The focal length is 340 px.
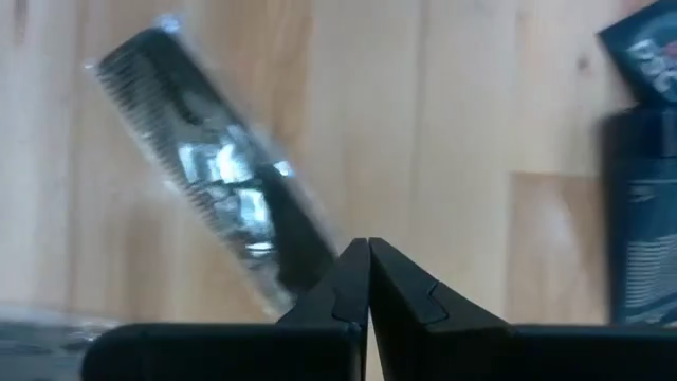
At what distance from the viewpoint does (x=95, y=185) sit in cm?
11.5

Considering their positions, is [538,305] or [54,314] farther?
[538,305]

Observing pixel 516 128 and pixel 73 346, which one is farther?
pixel 516 128

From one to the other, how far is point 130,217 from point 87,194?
1.6cm

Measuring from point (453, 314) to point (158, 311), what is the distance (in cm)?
10.4

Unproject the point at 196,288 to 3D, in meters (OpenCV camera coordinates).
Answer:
(-0.051, 0.034, 0.121)

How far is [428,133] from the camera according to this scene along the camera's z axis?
0.137 metres

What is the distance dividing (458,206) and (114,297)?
0.430 ft

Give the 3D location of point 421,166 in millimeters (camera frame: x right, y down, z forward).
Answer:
(32, -11, 136)

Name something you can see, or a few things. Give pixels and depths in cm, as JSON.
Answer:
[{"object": "wrapped comb", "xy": [217, 201], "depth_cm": 12.2}]

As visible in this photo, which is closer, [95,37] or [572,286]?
[95,37]

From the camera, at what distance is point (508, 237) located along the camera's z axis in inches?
5.67

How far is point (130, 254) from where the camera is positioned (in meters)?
0.117

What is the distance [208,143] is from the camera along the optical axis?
0.397 ft

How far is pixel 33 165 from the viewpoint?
11.1 centimetres

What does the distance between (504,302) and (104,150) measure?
164 millimetres

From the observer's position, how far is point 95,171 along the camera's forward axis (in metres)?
0.114

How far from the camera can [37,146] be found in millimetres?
111
